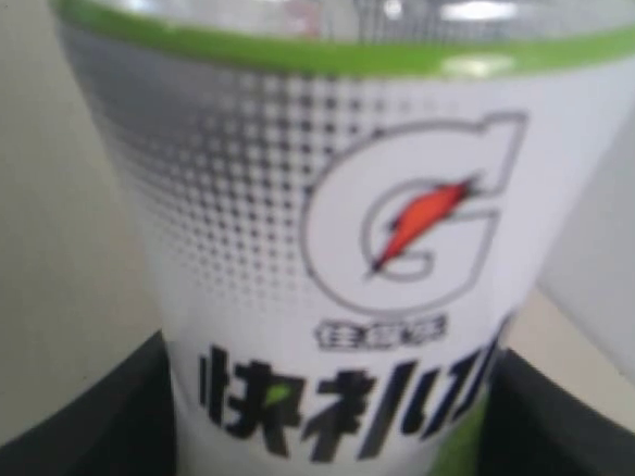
A string stretched from the point at [150, 358] to the point at [72, 422] would measure 2.2 cm.
Along the camera's viewing axis, the point at [150, 358] is 10.1 cm out.
The camera sees the point at [324, 293] at a depth of 6.3 cm.
The range from the camera to the point at [72, 422] is 8.0 cm.
